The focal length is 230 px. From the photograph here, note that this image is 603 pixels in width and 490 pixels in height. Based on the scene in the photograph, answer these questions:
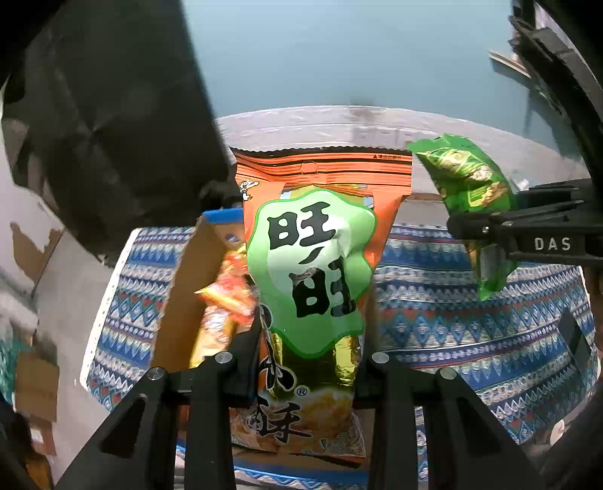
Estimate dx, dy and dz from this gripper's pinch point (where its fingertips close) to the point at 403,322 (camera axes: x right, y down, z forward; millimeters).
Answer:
(139, 56, 148)

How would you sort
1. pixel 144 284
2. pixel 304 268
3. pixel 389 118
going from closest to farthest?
pixel 304 268, pixel 144 284, pixel 389 118

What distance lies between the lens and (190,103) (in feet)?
1.848

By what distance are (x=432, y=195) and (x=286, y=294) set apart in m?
1.061

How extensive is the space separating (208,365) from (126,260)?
49.9cm

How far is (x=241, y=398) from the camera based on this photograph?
0.062 metres

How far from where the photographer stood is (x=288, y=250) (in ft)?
0.243

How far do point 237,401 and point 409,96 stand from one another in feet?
2.854

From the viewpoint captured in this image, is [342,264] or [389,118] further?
[389,118]

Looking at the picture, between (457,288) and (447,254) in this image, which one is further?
(447,254)

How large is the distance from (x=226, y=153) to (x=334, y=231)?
0.919 m

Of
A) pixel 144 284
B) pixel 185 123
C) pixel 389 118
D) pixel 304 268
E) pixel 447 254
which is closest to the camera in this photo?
pixel 304 268

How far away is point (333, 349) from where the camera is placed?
0.068m

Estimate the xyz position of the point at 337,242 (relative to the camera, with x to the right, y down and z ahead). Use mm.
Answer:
(12, -4, 76)

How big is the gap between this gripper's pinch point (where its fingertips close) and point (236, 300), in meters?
0.140

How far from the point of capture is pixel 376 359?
7.4 centimetres

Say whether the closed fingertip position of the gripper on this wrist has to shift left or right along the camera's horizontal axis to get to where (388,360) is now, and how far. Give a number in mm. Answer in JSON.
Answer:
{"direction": "right", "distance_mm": 33}

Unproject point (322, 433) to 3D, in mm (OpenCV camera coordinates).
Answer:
(8, 67, 67)

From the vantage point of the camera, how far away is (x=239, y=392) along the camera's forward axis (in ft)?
0.207

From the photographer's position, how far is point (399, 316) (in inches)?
11.15

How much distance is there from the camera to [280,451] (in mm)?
67

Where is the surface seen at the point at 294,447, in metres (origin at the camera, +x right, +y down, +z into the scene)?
(-0.002, 0.076, 0.067)

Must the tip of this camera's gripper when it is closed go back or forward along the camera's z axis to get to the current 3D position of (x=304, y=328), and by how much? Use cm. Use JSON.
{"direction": "back", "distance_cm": 6.1}

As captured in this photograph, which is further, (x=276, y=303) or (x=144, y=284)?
(x=144, y=284)

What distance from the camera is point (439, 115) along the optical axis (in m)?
0.606

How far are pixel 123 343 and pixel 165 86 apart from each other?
64.8cm
